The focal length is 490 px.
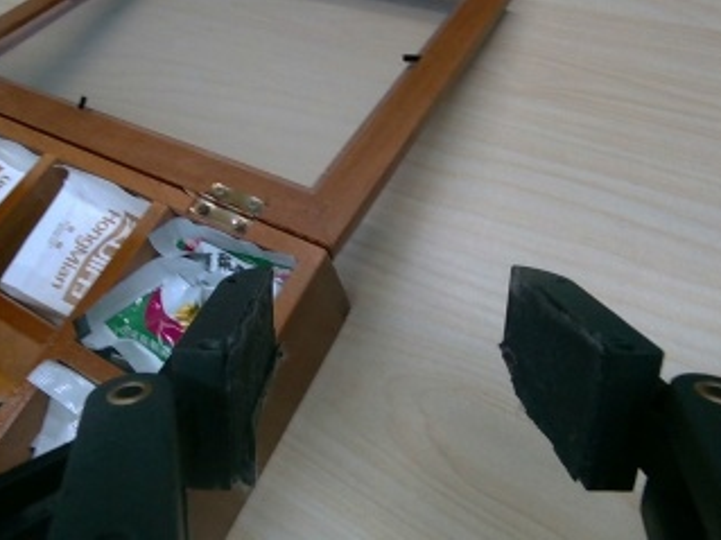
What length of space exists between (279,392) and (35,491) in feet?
0.358

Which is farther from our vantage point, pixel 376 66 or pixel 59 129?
pixel 376 66

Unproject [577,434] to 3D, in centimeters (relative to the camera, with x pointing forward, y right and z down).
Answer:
(7.7, 3.4, 2.6)

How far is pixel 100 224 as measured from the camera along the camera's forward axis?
0.193 meters

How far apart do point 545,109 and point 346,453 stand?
18.0 cm

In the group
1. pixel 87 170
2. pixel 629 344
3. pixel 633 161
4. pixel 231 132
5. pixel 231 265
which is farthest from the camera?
pixel 231 132

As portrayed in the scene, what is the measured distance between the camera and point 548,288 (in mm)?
89

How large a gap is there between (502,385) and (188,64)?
248mm

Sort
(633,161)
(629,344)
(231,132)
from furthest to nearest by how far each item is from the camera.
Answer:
(231,132) → (633,161) → (629,344)

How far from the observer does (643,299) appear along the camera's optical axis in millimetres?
190

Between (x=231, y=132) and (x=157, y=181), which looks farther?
(x=231, y=132)

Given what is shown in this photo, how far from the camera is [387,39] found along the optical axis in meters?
0.271

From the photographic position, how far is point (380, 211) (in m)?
0.224

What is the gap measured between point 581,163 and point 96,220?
0.681 feet

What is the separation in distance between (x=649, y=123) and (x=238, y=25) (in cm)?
23.2

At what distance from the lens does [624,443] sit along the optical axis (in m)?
0.074

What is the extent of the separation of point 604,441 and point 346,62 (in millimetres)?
243

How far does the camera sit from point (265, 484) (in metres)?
0.180

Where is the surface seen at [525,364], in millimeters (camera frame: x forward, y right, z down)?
(93, 31, 18)

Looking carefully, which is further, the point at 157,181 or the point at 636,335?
the point at 157,181

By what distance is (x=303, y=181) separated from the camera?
23.6 cm

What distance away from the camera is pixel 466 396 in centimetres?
18.4

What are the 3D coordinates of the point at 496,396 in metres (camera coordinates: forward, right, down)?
(0.182, 0.050, 0.047)
